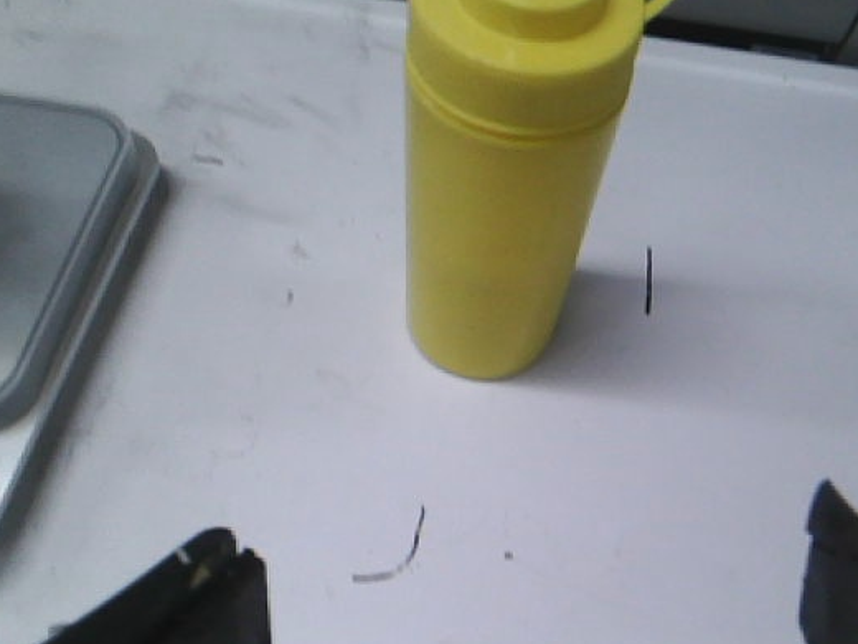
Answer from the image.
[INFO] wrist-cam gripper alignment to the scale at (x=76, y=182) (centimetres; count right and down as positive): (-17, -2)
[INFO] approach-axis distance from fingertips to the scale at (x=76, y=182) (centimetres): 22
[INFO] gap fingertips the bottle at (x=520, y=63) (centimetres): 13
